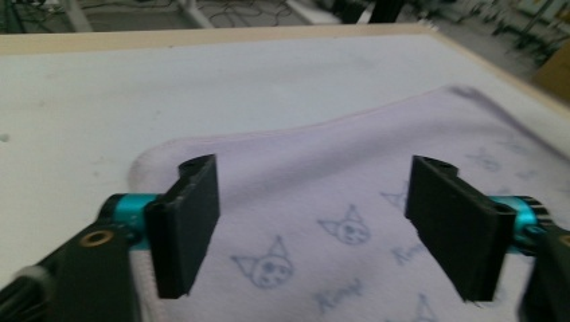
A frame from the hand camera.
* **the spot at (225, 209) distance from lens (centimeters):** 16.4
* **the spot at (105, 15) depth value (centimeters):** 153.4
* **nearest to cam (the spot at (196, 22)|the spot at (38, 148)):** spot at (38, 148)
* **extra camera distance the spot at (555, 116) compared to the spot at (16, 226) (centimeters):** 21.4
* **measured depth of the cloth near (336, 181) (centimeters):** 19.6
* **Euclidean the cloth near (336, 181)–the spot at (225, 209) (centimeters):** 7.7
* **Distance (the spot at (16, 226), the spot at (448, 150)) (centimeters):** 29.0
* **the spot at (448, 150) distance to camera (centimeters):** 24.8
